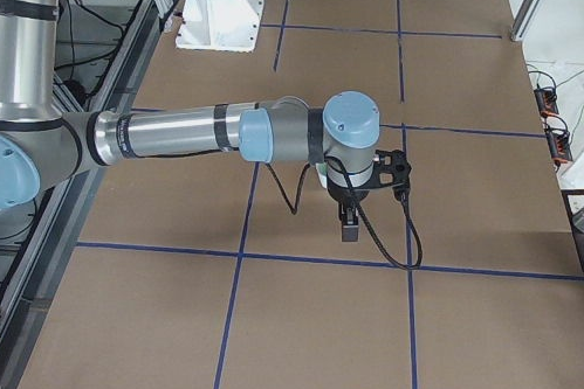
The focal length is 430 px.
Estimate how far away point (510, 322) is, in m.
0.936
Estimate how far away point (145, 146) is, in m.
0.722
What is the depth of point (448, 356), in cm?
89.8
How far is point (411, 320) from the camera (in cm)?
93.8
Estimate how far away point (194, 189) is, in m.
1.119
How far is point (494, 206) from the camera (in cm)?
109.6
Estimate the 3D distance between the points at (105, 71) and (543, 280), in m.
2.240
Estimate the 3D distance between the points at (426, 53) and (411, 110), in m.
0.247
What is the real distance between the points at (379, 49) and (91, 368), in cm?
113.8
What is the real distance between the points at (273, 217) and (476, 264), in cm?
49.6
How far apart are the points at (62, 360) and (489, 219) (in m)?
1.006
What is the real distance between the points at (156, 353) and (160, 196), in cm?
36.9
